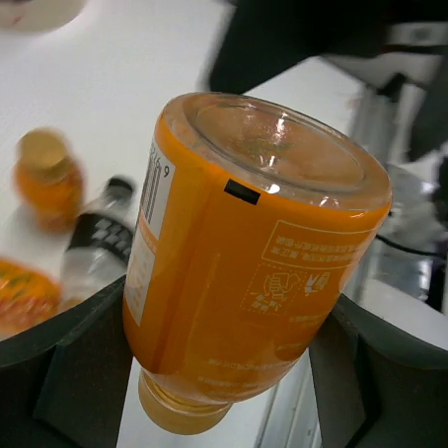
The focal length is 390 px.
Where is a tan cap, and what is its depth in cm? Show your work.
Position in the image: (43, 155)
Edge pixels: (43, 128), (43, 178)
Apparent span = 178 - 128 = 50 px
Real span ≈ 4.2 cm
Depth = focal length × real span / apparent span = 390 × 4.2 / 50 = 32.8 cm
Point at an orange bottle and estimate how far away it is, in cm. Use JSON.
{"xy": [263, 207], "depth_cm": 7.4}
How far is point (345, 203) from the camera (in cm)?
7.8
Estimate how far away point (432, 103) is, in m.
0.106
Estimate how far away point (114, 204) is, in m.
0.393
